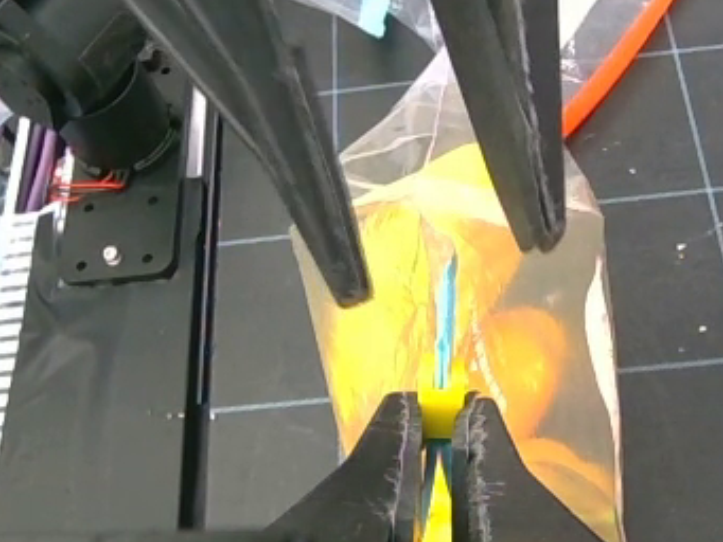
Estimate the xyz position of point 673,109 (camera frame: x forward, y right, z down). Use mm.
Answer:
(487, 187, -98)

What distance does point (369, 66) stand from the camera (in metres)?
0.55

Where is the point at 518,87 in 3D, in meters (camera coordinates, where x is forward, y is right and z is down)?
(0.122, 0.023, -0.027)

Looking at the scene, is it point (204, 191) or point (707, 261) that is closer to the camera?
point (707, 261)

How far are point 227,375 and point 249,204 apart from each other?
11.0 centimetres

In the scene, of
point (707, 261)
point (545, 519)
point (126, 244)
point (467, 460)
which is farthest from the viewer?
point (126, 244)

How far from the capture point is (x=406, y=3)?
50.5 centimetres

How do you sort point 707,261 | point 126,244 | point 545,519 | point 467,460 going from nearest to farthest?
point 545,519
point 467,460
point 707,261
point 126,244

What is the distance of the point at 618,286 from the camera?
0.44 m

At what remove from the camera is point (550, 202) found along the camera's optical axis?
0.13 m

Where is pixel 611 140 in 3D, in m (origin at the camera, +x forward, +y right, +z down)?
(0.485, 0.149, -0.077)

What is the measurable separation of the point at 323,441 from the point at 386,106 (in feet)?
0.71

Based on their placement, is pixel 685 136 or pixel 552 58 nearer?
pixel 552 58

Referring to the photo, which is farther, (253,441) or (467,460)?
(253,441)

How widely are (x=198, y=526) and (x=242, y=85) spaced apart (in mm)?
357

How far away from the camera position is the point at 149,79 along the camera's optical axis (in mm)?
508

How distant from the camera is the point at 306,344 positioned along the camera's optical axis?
464 millimetres

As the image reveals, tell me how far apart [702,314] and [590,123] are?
0.14 metres

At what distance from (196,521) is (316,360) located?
0.10 meters

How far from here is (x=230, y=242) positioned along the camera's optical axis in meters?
0.51

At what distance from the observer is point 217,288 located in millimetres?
492

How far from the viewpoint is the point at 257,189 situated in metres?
0.52

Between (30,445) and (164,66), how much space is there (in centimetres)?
25.2
